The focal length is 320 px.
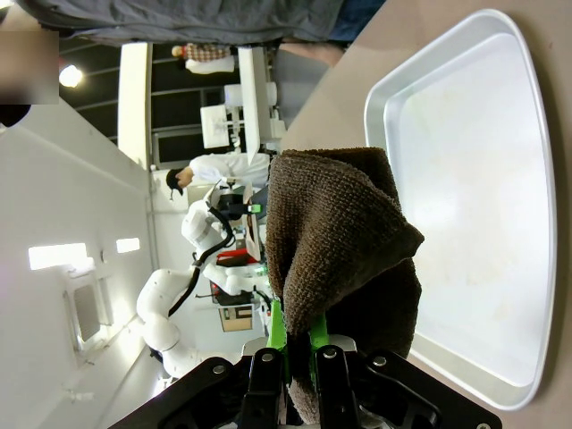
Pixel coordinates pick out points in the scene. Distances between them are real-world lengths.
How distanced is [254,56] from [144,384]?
13.995ft

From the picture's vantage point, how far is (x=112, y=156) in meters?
4.052

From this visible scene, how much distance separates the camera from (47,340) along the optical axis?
192.0 centimetres

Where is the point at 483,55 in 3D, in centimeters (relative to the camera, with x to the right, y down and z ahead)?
(18.4, -15.4, 23.7)

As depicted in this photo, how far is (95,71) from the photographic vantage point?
5416mm

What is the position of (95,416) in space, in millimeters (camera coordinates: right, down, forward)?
(-1774, 1810, 2270)

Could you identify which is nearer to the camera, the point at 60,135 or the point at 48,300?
the point at 48,300

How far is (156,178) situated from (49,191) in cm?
384.6

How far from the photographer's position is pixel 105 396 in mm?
2621

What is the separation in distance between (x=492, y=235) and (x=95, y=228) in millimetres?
3841

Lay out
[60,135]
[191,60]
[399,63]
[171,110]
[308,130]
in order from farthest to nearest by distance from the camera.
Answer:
1. [171,110]
2. [191,60]
3. [60,135]
4. [308,130]
5. [399,63]

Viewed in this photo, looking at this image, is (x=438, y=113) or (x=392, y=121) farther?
(x=392, y=121)

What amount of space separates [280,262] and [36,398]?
2552 millimetres

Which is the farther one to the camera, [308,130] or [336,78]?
[308,130]

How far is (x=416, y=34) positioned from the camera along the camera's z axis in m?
0.333

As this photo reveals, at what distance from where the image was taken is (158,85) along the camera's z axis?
604.6 centimetres

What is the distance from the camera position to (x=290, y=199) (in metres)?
0.144

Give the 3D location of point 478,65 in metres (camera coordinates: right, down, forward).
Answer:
(0.182, -0.147, 0.248)

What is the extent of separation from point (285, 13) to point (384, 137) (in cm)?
32.9

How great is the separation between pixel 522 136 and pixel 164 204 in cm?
646.9

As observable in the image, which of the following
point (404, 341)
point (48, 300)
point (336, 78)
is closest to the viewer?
point (404, 341)

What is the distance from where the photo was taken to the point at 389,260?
133 mm

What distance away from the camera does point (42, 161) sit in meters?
2.191
